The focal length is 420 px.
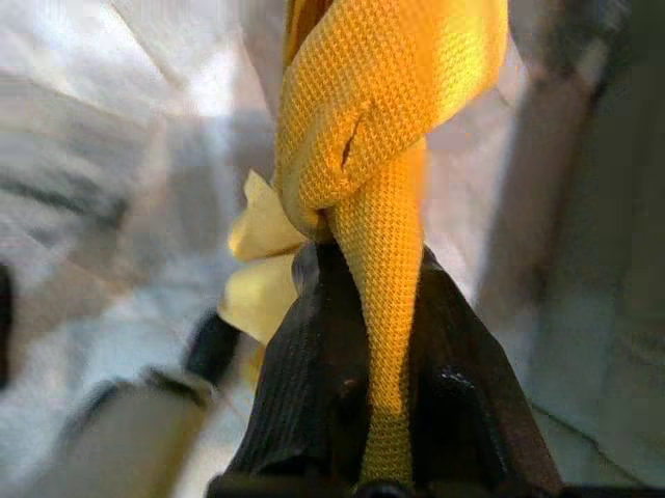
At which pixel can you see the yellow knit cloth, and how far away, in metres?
[384, 125], 0.060 metres

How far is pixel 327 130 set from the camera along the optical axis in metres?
0.061

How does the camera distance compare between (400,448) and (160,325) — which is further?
(160,325)

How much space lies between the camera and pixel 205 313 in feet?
2.143

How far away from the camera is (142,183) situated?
0.645 metres

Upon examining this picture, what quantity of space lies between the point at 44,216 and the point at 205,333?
293 mm

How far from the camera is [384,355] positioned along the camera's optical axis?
61 mm

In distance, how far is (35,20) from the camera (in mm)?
630

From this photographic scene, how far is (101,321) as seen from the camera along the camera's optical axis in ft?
2.054

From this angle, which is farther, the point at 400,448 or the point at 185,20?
the point at 185,20

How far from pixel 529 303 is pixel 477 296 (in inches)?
4.51

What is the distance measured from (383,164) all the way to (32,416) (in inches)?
29.59

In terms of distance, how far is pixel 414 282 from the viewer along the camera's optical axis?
0.208ft

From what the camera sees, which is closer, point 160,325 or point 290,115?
point 290,115

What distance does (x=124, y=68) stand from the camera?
0.647m

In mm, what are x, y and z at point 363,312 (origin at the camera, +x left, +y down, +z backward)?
(-4, 11, -63)

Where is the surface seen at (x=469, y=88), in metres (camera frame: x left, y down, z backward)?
(-0.021, -0.024, -0.065)

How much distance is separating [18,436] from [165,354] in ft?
0.750
